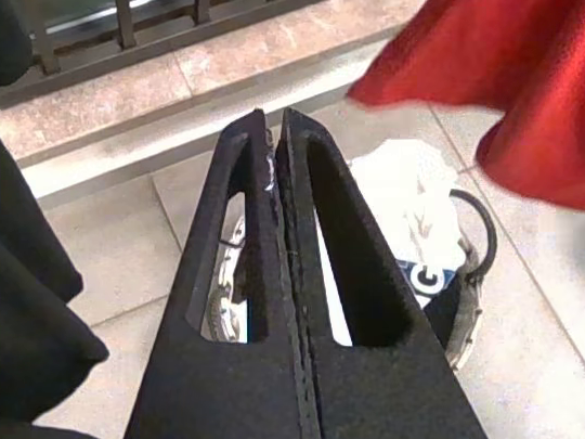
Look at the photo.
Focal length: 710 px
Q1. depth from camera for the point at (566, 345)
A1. 53.7 in.

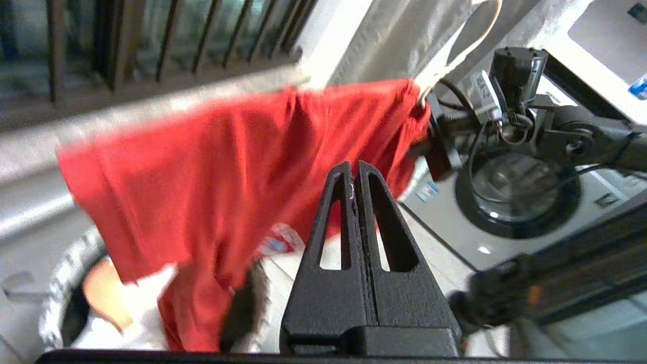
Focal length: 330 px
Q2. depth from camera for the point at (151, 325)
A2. 21.1 in.

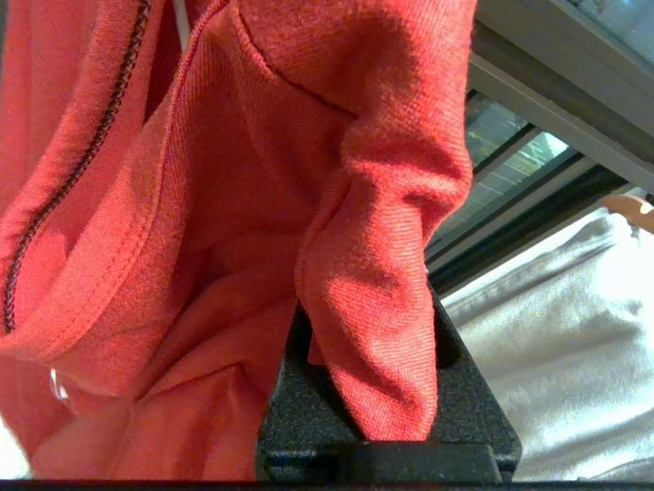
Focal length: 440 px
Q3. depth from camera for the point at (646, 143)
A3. 28.9 in.

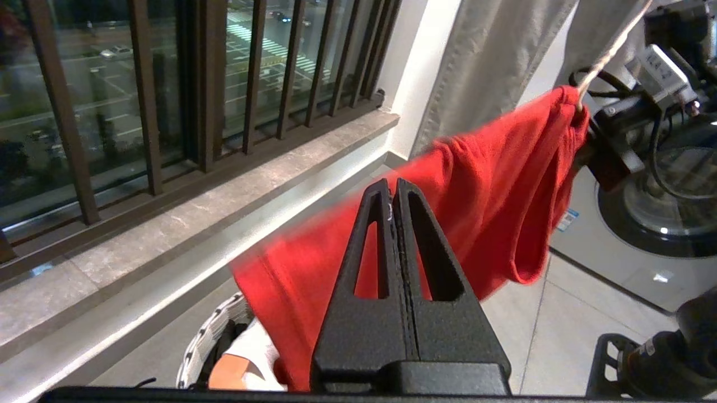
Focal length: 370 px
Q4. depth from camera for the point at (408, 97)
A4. 56.2 in.

